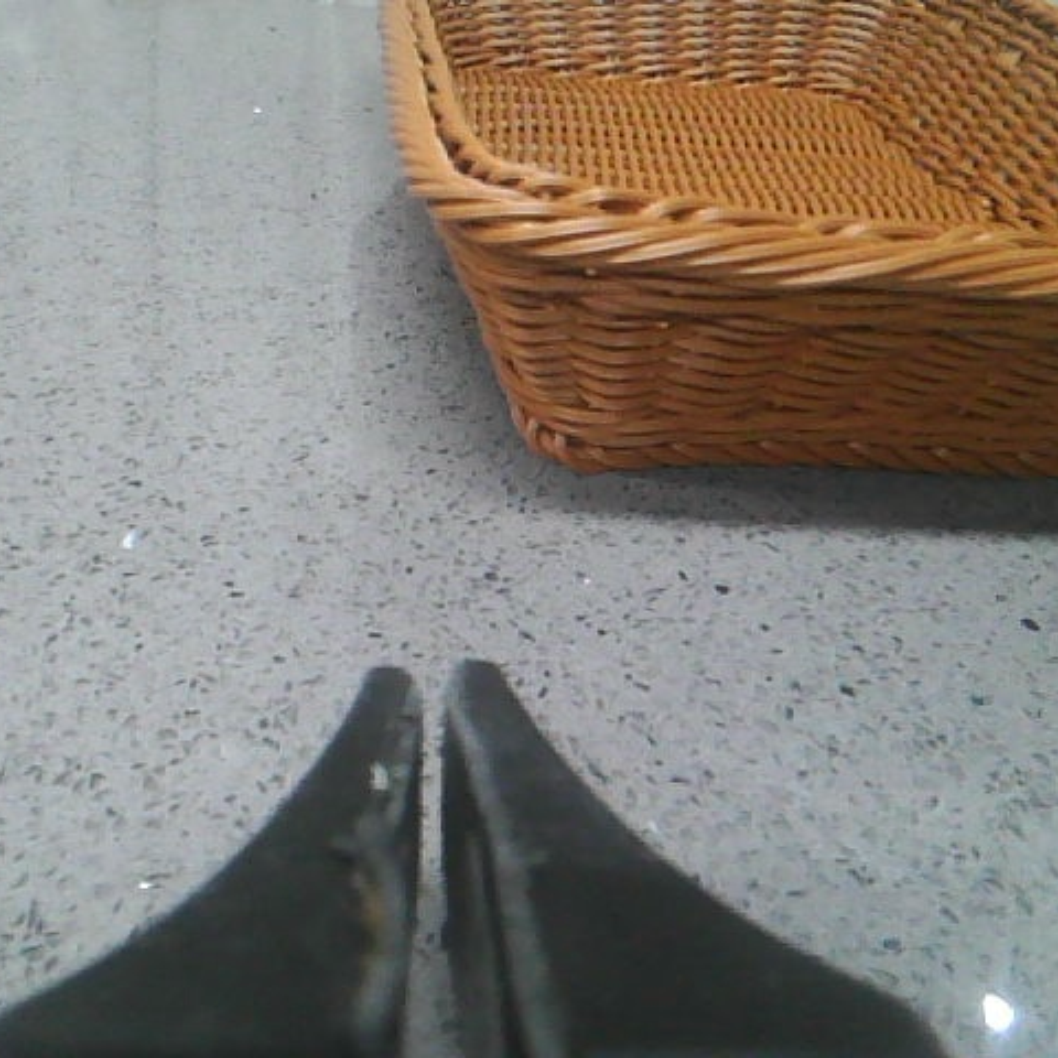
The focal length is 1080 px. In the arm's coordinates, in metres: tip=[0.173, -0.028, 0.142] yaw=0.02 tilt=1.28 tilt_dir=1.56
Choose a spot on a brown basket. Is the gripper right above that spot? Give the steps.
Brown basket: pixel (750, 230)
Going straight down, the gripper lands at: (387, 981)
Gap right in the picture ≈ 0.050 m
Gap up in the picture ≈ 0.094 m
Picture right, in the arm's axes = (cos(yaw), sin(yaw)) = (cos(0.02), sin(0.02)) = (1.000, 0.020)
Picture up, in the arm's axes = (-sin(yaw), cos(yaw)) = (-0.020, 1.000)
Move = gap right × picture right + gap up × picture up = 0.050 × (1.000, 0.020) + 0.094 × (-0.020, 1.000) = (0.048, 0.095) m
New position = tip + move = (0.173, -0.028) + (0.048, 0.095) = (0.221, 0.067) m
Length of the move = √(0.048² + 0.095²) = 0.106 m
Lined up (within 0.02 m)? 0.106 ≥ 0.02, so no
